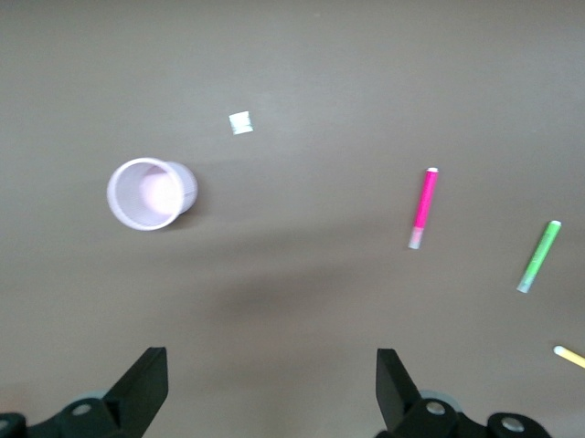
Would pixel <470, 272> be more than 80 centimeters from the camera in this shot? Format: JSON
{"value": false}
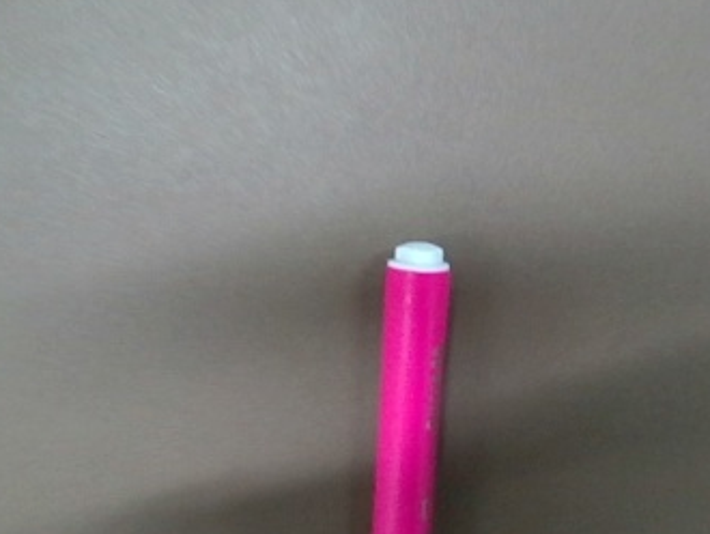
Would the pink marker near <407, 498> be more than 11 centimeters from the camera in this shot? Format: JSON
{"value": true}
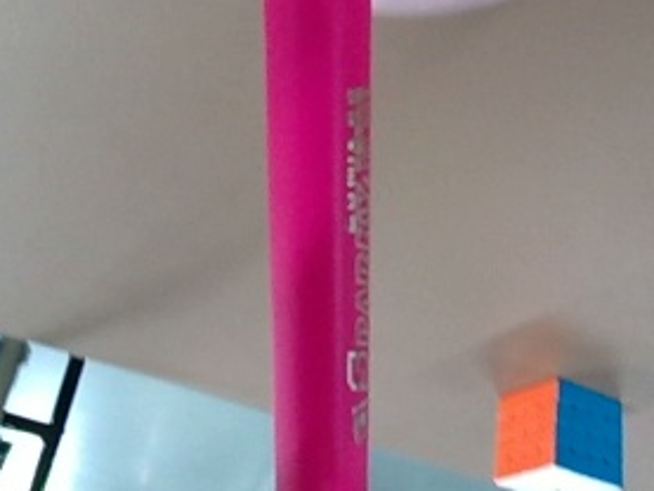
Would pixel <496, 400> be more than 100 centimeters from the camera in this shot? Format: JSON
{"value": false}
